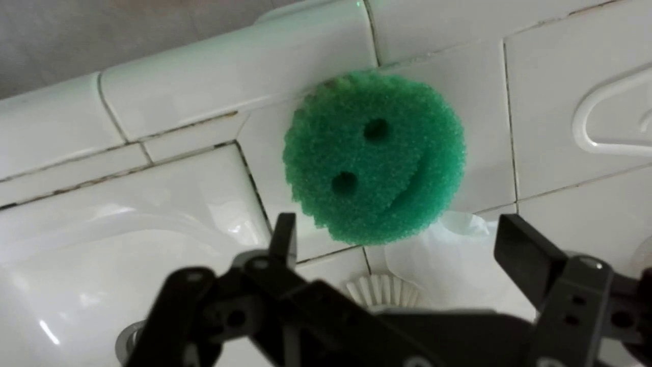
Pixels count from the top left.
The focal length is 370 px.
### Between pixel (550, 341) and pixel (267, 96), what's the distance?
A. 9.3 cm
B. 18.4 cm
B.

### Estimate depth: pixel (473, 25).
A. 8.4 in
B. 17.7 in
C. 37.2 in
A.

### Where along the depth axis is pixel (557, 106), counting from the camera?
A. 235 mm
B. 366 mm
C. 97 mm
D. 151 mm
A.

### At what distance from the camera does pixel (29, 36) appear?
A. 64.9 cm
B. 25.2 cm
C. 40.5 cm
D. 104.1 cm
D.

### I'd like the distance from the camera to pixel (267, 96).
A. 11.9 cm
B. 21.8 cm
B.

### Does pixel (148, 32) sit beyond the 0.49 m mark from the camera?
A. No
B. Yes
B.

